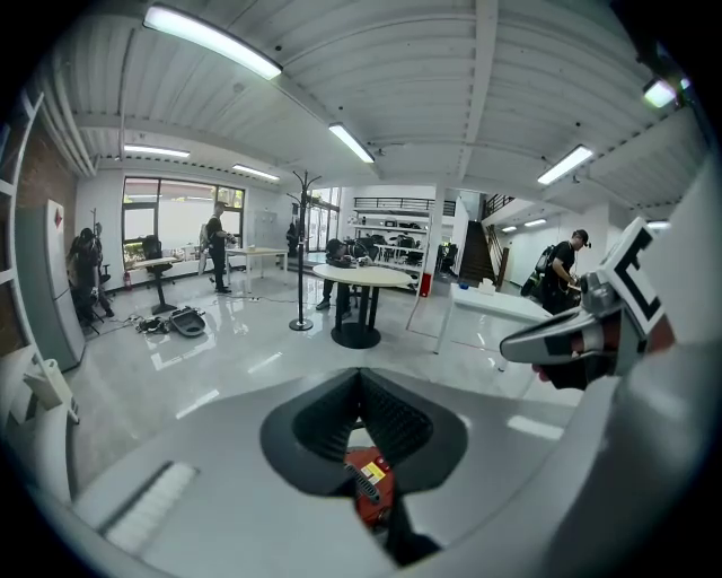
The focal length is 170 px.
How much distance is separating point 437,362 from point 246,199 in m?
5.604

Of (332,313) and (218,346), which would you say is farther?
(332,313)

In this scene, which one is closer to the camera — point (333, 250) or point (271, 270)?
point (333, 250)

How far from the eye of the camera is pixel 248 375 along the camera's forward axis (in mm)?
1067

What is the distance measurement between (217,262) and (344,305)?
2.323 m

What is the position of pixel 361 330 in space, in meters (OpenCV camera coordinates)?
(0.021, 0.369, 1.590)

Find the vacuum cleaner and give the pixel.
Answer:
(369, 485)

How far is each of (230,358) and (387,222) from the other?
3491 mm

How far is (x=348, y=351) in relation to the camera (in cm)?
152.3

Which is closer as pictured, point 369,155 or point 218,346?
point 218,346

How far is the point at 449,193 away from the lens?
5.650 metres

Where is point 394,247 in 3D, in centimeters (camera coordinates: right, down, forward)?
(70.8, -88.5, 335.2)

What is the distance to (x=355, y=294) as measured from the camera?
2.745 m

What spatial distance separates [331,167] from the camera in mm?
3382

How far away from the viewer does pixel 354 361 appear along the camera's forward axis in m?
1.400

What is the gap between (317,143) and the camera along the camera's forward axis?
7.844 feet

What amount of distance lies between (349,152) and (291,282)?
9.343ft

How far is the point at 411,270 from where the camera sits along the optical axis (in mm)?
3737
